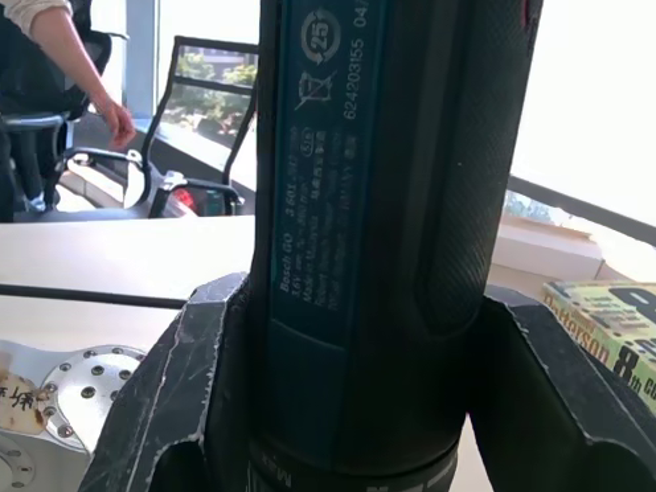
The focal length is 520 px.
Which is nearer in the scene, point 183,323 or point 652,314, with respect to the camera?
point 183,323

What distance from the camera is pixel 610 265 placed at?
26.99 inches

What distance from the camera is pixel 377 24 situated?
55mm

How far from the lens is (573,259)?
667 mm

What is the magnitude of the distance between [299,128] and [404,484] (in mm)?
55

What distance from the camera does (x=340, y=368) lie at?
0.069m

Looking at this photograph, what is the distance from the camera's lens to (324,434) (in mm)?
74

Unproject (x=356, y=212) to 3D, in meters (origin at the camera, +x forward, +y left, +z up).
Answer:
(0.061, -0.003, 0.004)

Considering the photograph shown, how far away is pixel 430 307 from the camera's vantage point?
0.066m

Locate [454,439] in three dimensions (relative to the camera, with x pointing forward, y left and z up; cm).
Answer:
(8.3, -2.0, -3.1)

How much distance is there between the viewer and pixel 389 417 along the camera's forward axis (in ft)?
0.238

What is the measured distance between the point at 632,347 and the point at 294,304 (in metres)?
0.489

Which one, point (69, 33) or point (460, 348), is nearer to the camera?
point (460, 348)

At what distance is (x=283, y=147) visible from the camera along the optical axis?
0.063 meters

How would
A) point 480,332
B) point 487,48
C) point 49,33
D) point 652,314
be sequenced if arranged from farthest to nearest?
point 49,33
point 652,314
point 480,332
point 487,48

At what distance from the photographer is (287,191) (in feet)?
0.212

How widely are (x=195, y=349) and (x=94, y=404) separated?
168mm

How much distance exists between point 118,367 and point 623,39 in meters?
0.985

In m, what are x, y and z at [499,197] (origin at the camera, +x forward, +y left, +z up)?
(0.067, -0.022, 0.006)

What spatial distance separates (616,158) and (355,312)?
3.232 ft

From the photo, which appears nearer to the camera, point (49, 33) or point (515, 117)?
point (515, 117)

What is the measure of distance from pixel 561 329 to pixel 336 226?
35 mm

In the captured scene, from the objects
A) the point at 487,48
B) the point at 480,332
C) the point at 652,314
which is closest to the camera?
the point at 487,48
